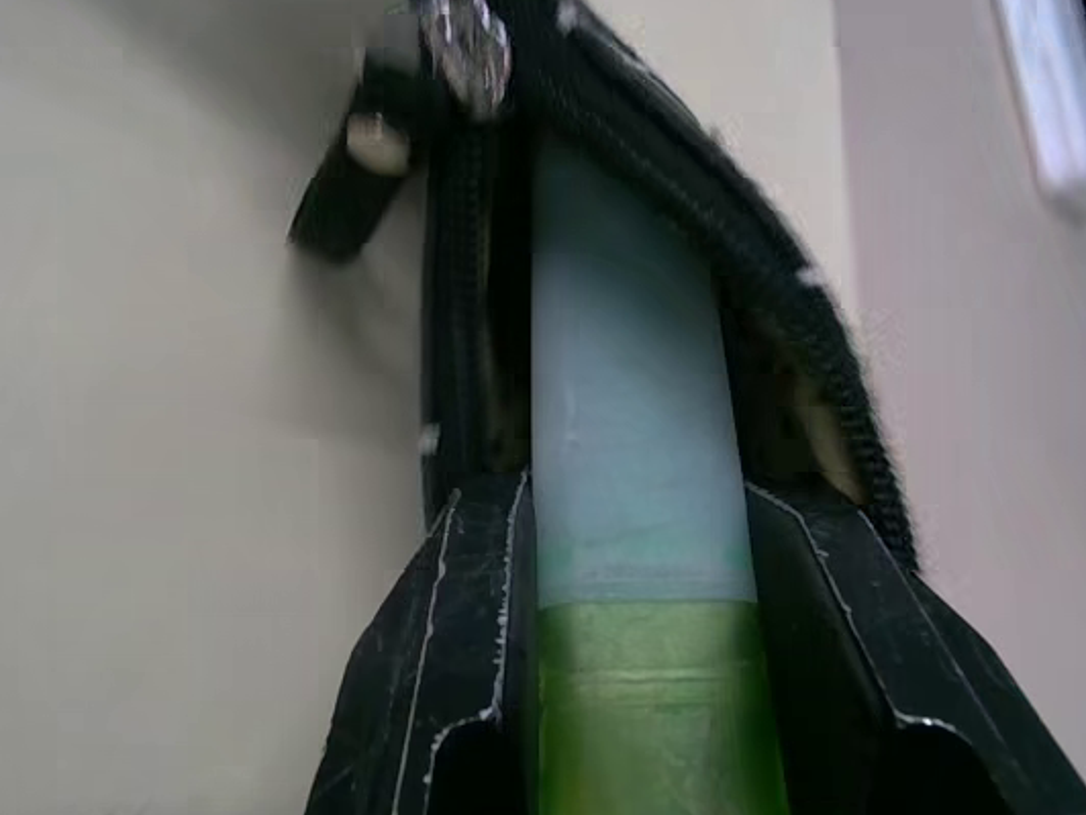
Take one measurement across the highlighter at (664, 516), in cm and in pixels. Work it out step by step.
Physical size ≈ 2.3 cm
Edge pixels: (535, 520), (746, 515)
Size in pixels = √((746 − 535)² + (520 − 515)²) = 211 px
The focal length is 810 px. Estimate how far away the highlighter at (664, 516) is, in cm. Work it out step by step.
Distance from the camera = focal length × physical size ÷ size in pixels = 810 × 2.3 ÷ 211 = 8.8 cm
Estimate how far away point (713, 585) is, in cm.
8.2
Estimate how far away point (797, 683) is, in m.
0.073
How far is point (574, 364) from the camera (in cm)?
9.2
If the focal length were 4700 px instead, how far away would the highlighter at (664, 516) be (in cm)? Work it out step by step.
Distance from the camera = focal length × physical size ÷ size in pixels = 4700 × 2.3 ÷ 211 = 51.2 cm
